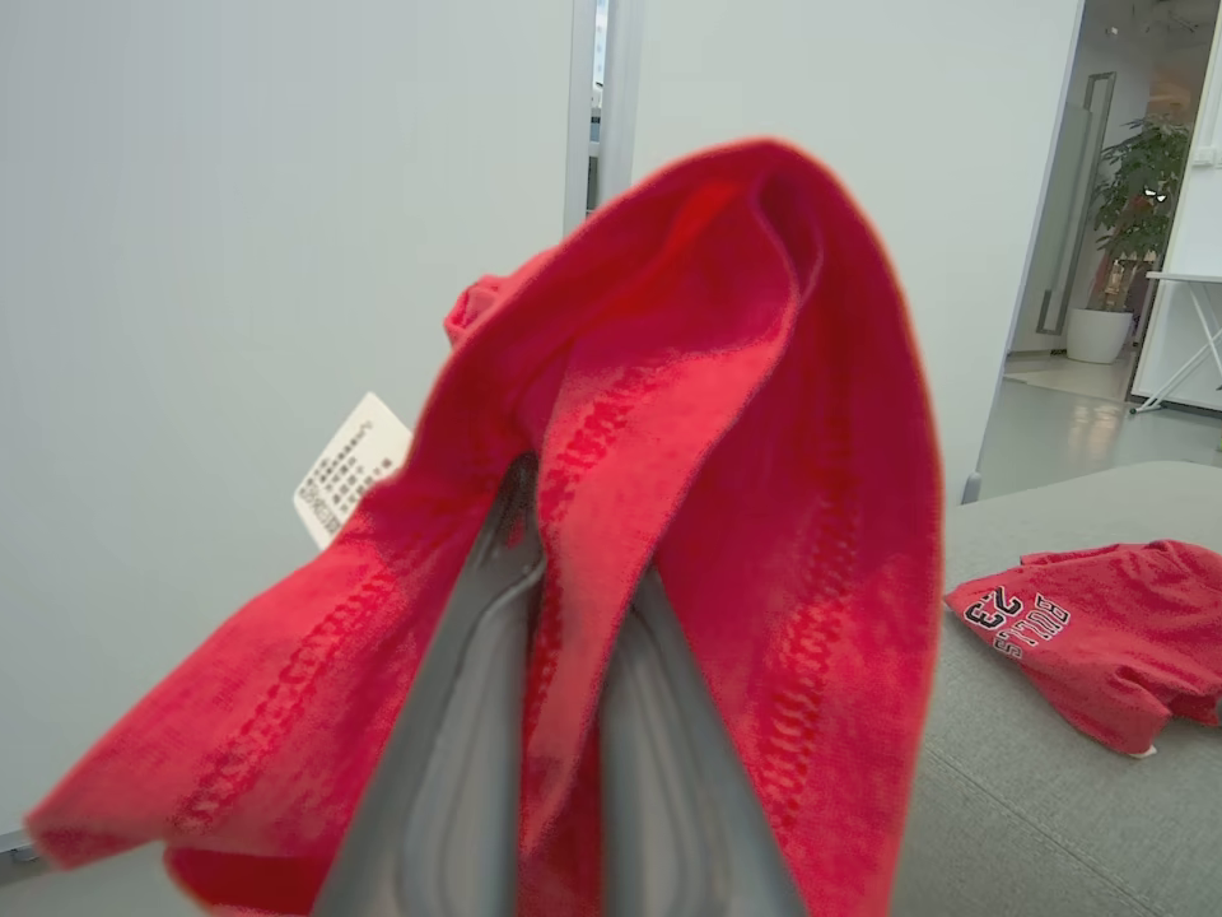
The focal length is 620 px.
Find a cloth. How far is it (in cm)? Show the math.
Position in the image: (1129, 622)
Edges: (1049, 701), (1193, 545)
Size in pixels = √((1193 − 1049)² + (701 − 545)²) = 212 px
True size ≈ 14.2 cm
Depth = focal length × true size ÷ size in pixels = 620 × 14.2 ÷ 212 = 41.5 cm
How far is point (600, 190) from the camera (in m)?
0.71
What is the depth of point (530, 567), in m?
0.07
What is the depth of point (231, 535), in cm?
60.6
